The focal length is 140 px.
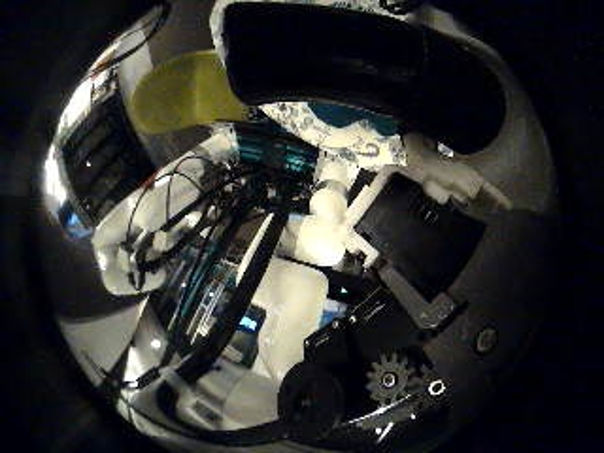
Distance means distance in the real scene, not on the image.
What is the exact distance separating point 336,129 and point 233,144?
16.02 inches

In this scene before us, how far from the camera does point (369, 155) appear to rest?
337 mm

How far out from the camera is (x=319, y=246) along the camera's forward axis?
25.8 centimetres

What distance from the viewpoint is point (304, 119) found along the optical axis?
317 mm

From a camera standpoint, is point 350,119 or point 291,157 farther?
point 291,157

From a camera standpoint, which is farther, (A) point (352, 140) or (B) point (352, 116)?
(A) point (352, 140)

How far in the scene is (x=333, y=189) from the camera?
336 mm

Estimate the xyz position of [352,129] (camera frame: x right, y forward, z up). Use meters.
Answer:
(0.128, 0.301, 0.230)

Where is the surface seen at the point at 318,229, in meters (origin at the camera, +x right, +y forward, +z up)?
(0.034, 0.267, -0.012)

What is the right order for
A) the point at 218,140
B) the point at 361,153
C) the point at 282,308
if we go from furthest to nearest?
1. the point at 218,140
2. the point at 361,153
3. the point at 282,308

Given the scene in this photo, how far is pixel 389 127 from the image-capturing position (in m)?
0.237

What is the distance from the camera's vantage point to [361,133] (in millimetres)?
300

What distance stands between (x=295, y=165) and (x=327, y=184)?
0.207m

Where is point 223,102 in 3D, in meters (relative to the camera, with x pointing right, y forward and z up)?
(-0.501, 0.687, 0.793)

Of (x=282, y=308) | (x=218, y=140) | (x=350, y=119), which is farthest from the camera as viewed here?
(x=218, y=140)

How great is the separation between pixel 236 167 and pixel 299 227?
0.490m

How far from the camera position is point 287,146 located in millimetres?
449

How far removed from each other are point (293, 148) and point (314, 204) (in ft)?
0.823

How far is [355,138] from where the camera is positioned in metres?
0.316

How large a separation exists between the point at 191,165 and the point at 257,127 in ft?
0.818

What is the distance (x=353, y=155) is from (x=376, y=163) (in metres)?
0.066

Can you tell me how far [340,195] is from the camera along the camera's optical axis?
335mm
